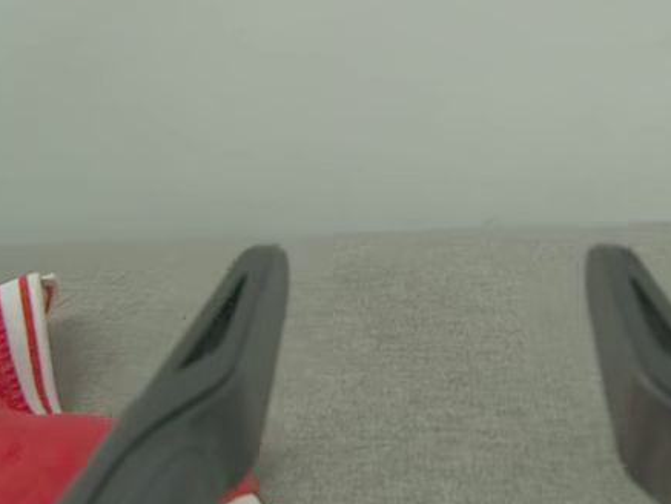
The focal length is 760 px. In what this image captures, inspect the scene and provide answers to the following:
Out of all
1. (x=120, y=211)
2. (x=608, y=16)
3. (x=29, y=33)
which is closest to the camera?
(x=608, y=16)

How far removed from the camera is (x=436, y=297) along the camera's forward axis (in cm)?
36.4

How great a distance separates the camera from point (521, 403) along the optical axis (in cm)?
28.4

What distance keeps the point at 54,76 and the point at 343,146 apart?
241 mm

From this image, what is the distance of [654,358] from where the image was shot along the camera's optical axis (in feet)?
0.264

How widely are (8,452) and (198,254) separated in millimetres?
241

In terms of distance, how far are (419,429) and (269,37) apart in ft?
1.292

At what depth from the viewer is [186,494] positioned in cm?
7.8

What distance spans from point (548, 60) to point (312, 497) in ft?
1.359

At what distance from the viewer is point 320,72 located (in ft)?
1.946

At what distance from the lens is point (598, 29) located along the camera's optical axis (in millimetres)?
538

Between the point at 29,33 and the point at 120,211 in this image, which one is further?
the point at 120,211

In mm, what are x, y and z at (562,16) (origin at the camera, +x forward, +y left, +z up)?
(539, -170, 178)

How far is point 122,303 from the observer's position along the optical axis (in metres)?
0.395

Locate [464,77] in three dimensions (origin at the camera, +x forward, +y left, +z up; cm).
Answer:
(57.4, -10.1, 13.7)

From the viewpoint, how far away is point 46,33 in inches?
24.21

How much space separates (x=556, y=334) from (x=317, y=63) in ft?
1.127

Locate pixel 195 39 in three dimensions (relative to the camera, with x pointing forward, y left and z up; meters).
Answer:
(0.597, 0.109, 0.168)

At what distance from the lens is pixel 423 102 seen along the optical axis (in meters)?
0.590

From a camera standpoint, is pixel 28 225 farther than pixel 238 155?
Yes

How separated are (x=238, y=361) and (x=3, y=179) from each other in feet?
2.185

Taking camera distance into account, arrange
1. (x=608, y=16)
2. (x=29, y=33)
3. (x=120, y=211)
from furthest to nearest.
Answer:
(x=120, y=211) > (x=29, y=33) > (x=608, y=16)

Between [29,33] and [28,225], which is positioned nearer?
[29,33]
